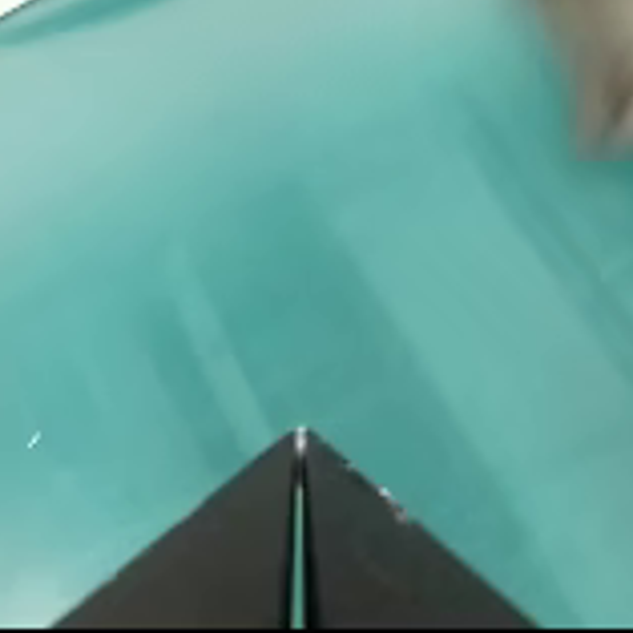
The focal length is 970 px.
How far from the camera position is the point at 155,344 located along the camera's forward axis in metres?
0.56

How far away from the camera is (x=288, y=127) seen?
0.62 metres

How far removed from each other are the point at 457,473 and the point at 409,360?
6.9 cm

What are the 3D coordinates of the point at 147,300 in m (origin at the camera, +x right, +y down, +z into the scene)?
(-0.099, -0.009, 0.568)

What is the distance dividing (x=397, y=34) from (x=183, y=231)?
20.3 cm

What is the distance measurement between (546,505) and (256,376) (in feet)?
0.57

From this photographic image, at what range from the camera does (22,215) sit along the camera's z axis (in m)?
0.59

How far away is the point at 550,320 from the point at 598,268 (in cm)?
4.6

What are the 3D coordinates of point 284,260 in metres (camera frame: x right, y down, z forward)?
(-0.019, -0.034, 0.577)

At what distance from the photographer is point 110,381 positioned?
1.797 feet

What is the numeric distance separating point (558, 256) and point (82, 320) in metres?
0.28

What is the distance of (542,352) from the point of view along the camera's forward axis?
546 millimetres

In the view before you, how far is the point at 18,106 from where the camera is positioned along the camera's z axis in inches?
24.36

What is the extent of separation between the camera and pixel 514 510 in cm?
51.0

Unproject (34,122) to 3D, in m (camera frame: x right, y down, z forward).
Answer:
(-0.180, -0.123, 0.614)

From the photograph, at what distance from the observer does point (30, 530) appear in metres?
0.51

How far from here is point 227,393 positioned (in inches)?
21.49

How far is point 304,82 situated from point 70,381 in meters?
0.25
